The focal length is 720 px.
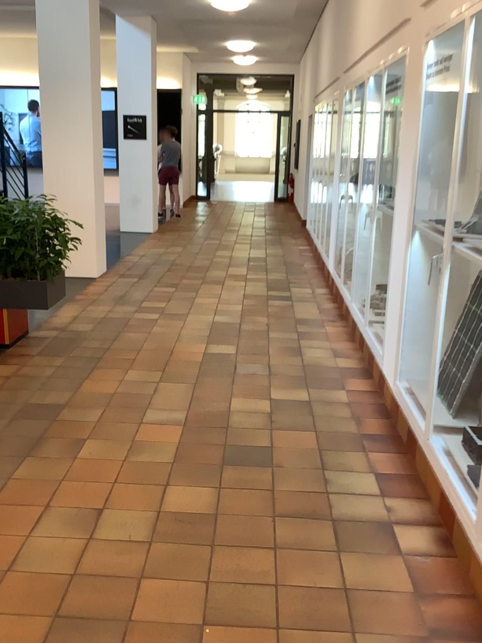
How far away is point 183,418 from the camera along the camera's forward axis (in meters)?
4.17

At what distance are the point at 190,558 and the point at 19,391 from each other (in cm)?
212

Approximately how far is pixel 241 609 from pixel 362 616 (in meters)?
0.42

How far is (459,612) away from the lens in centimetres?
254

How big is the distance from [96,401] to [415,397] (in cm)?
188

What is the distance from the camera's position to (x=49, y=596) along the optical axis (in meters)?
2.52

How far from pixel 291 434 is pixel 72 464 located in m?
1.21

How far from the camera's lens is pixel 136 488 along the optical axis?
131 inches

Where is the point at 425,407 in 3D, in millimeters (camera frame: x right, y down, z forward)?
(933, 437, 3662)

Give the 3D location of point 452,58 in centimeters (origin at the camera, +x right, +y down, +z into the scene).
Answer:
(116, -145, 399)

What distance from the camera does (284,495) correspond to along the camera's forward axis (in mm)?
3325

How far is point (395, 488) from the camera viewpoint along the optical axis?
3418mm

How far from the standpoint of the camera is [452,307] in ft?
10.9

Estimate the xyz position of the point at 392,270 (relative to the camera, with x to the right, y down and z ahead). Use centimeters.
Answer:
(97, -33, 463)

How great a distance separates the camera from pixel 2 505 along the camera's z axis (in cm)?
312

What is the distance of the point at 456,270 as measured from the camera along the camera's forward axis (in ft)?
10.9
